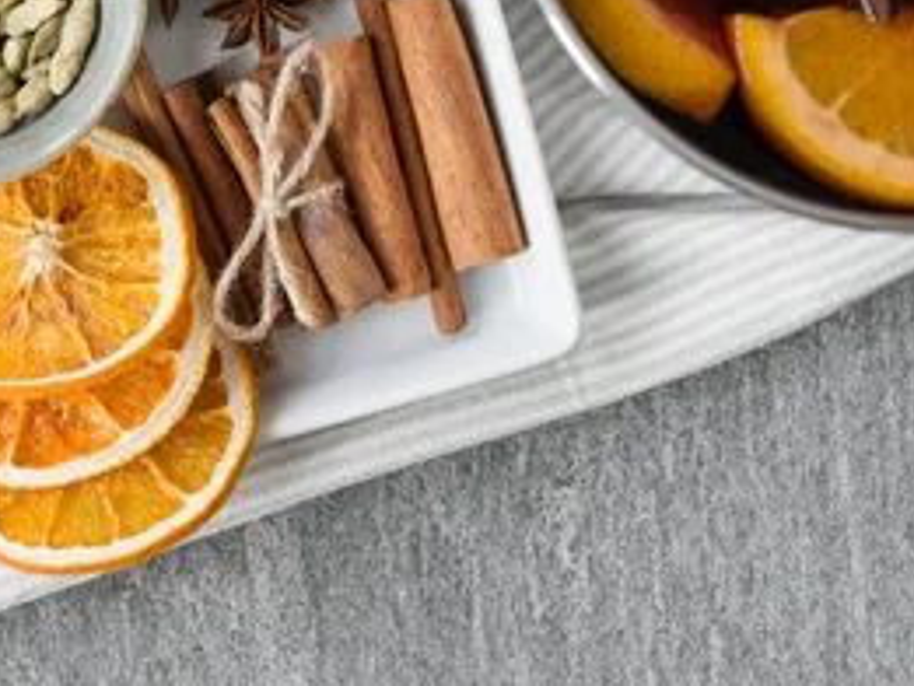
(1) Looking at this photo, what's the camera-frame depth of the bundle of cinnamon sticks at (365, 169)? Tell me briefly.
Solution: Its depth is about 62.3 centimetres.
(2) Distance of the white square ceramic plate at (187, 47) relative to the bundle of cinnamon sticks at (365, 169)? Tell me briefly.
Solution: It's about 4.7 centimetres.
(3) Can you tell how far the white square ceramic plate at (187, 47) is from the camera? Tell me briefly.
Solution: Depth: 63.9 centimetres.
